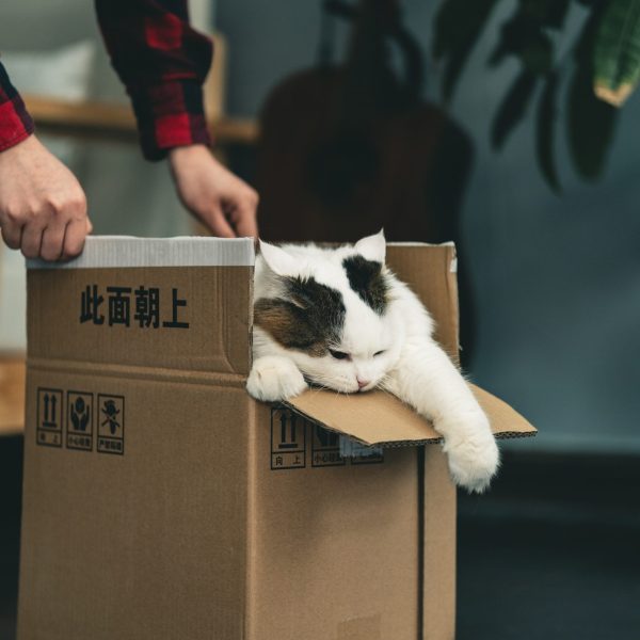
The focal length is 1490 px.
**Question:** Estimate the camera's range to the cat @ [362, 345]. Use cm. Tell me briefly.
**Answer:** Relative to the camera, the cat @ [362, 345] sits at a depth of 147.9 cm.

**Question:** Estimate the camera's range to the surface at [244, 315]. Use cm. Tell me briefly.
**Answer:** Relative to the camera, the surface at [244, 315] sits at a depth of 138.8 cm.

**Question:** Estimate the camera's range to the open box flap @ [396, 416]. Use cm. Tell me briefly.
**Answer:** Relative to the camera, the open box flap @ [396, 416] sits at a depth of 142.6 cm.

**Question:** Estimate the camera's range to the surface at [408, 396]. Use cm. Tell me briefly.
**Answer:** Relative to the camera, the surface at [408, 396] sits at a depth of 148.6 cm.

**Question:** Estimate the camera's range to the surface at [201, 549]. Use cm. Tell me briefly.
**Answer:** Relative to the camera, the surface at [201, 549] sits at a depth of 142.0 cm.

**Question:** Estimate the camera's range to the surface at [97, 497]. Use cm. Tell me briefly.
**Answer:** Relative to the camera, the surface at [97, 497] sits at a depth of 150.9 cm.

